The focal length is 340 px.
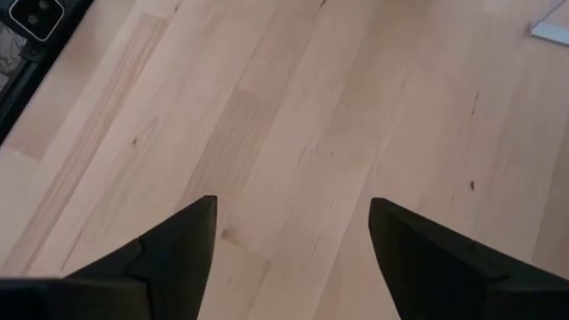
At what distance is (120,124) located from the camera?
0.31m

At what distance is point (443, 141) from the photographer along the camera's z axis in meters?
0.30

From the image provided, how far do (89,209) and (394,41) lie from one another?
322 mm

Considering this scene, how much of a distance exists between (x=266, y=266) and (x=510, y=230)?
200mm

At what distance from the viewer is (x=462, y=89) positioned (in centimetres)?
31.2

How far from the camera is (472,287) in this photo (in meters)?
0.06

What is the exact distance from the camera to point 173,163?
300 mm

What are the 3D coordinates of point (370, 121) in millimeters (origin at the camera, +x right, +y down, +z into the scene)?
(77, -35, 307)

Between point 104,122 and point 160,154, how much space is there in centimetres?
6.7

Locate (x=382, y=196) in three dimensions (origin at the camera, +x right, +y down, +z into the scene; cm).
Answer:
(8.3, 3.1, 29.1)

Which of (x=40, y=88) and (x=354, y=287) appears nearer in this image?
(x=354, y=287)

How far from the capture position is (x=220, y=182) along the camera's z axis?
0.29 m

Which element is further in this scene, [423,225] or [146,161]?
[146,161]

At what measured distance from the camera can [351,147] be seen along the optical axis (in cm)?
30.1

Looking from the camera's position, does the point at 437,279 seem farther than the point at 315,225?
No

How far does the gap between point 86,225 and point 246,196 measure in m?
0.14

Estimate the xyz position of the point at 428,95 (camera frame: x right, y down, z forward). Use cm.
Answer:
(13.0, -5.8, 31.2)

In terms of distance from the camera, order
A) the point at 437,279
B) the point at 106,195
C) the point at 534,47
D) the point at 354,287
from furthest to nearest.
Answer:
the point at 534,47, the point at 106,195, the point at 354,287, the point at 437,279

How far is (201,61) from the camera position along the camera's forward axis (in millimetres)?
324

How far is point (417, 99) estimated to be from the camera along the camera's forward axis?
1.019 ft

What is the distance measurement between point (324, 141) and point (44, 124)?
10.65 inches

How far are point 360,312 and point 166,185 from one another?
193 mm

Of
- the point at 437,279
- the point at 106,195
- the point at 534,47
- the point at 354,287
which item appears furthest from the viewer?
the point at 534,47
